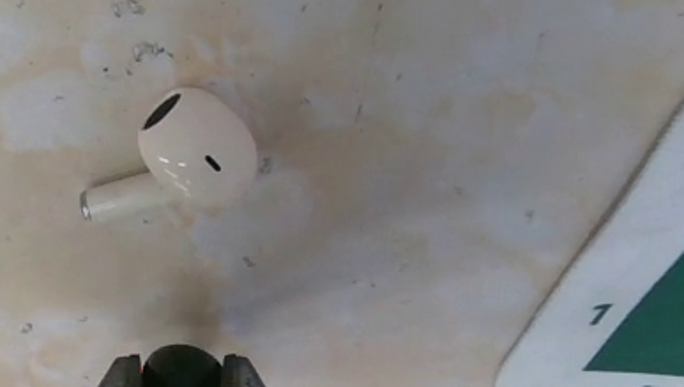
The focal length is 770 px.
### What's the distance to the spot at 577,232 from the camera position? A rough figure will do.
6 in.

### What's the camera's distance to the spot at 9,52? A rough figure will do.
4 in.

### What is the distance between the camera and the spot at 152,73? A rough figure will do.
4 in.

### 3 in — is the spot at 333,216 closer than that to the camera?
No.

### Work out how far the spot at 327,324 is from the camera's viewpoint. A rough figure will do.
6 in.

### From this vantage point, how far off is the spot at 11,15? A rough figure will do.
4 in.

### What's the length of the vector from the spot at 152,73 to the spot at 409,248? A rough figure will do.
2 in.

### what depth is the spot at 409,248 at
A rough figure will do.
6 in.

